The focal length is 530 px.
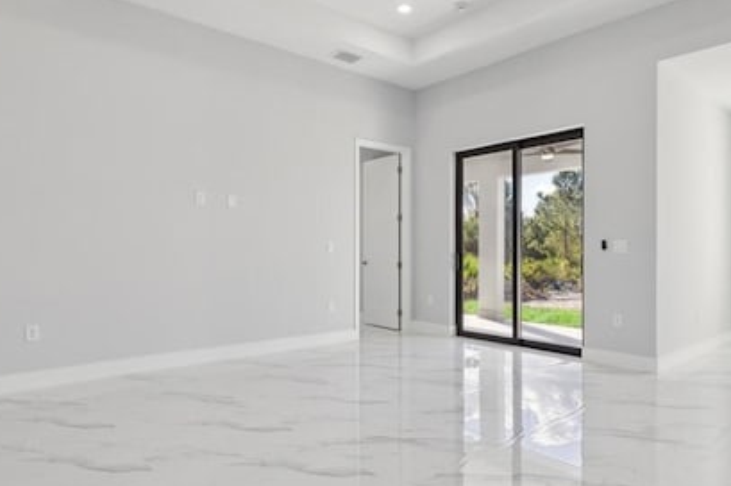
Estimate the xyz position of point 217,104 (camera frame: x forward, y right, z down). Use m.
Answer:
(5.22, -1.38, -1.30)

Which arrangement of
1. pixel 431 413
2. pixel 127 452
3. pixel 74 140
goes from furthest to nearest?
pixel 74 140 > pixel 431 413 > pixel 127 452

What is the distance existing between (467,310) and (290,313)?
2.17 meters

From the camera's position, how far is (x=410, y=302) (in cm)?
701

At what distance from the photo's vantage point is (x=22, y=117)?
422 cm

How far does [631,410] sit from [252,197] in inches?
152

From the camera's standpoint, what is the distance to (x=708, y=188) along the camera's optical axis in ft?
17.9

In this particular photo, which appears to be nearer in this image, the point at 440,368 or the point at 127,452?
the point at 127,452

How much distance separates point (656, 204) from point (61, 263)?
4939 mm

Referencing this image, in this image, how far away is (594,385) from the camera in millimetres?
4102

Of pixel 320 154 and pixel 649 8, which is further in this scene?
pixel 320 154

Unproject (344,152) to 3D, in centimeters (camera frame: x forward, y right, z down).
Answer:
(622, -23, -103)

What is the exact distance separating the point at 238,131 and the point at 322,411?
9.93ft

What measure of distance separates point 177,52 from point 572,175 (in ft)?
12.9

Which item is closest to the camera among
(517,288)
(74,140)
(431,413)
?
(431,413)

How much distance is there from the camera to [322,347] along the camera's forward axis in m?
5.78

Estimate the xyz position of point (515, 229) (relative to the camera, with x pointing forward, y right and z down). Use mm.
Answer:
(5864, 1687, -146)

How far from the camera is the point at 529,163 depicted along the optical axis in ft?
19.0

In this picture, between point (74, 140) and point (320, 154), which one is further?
point (320, 154)

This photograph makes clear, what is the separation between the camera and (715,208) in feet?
18.5

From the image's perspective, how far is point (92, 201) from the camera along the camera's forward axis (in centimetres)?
451

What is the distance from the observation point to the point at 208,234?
5.15 meters

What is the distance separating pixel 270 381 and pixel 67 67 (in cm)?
294
